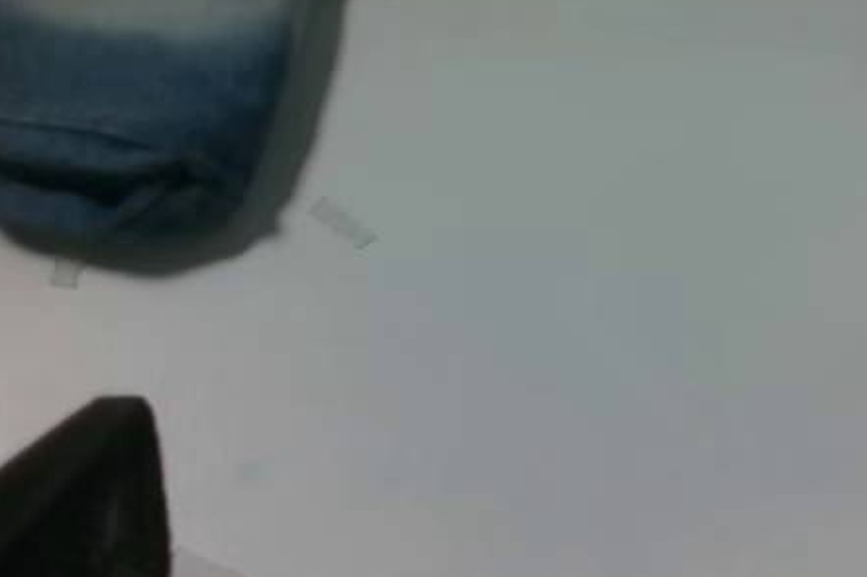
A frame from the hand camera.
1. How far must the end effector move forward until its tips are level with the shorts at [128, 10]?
Approx. 39.6 centimeters.
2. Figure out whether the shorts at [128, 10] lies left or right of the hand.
The shorts at [128, 10]? left.
